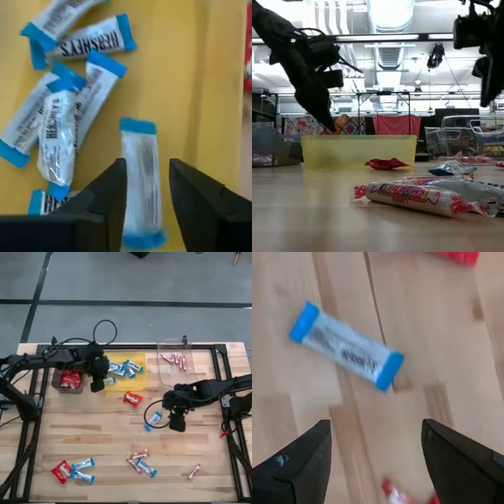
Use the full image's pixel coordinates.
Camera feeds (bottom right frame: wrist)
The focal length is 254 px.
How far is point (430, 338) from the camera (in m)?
0.211
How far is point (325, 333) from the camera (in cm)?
20.4
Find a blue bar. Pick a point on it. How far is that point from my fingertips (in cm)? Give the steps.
Where the fingertips would meet: at (383, 433), depth ~ 10.9 cm
Blue bar: at (345, 347), depth ~ 20.2 cm
Ahead = object depth - fingertip depth = 20.2 - 10.9 = 9.3 cm
Right of the fingertips ~ -2.1 cm
Down from the fingertips ~ -5.3 cm
Distance = sqrt(ahead**2 + right**2 + down**2) = sqrt(9.3**2 + (-2.1)**2 + (-5.3)**2) = 10.9 cm
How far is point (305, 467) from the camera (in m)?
0.067
